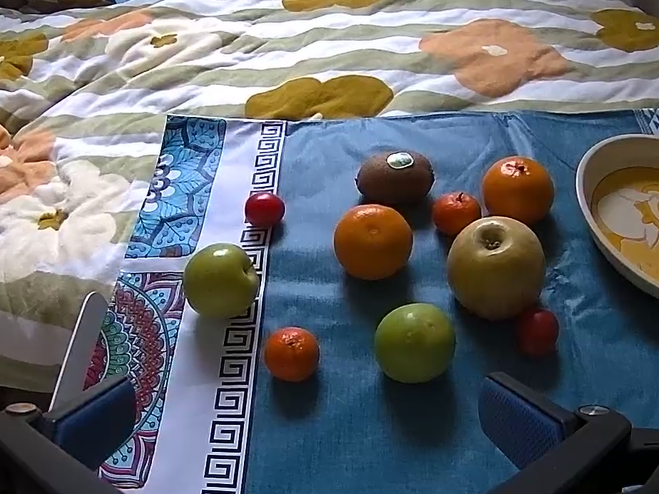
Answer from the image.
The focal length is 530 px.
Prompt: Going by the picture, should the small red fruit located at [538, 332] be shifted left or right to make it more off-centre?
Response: right

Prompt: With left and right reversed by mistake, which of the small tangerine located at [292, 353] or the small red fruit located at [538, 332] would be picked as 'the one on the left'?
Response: the small red fruit

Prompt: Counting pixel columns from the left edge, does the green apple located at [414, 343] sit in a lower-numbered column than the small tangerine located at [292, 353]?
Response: no

